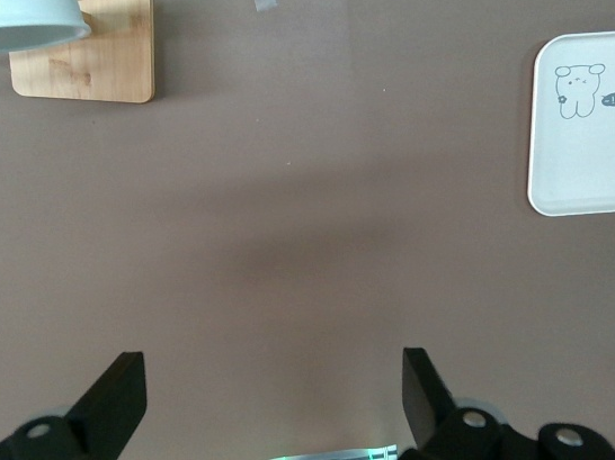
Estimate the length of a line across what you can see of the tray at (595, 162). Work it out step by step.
Actual size ~ 22.2 cm
Edges: (594, 33), (594, 213)
Size in the image = 213 - 33 = 180 px
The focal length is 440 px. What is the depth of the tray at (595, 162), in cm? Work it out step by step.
Distance from the camera = focal length * actual size / size in the image = 440 * 22.2 / 180 = 54.3 cm
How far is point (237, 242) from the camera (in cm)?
56.4
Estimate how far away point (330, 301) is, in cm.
58.7
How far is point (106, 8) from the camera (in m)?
0.48
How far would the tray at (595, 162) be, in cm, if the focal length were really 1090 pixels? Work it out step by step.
Distance from the camera = focal length * actual size / size in the image = 1090 * 22.2 / 180 = 134.4 cm
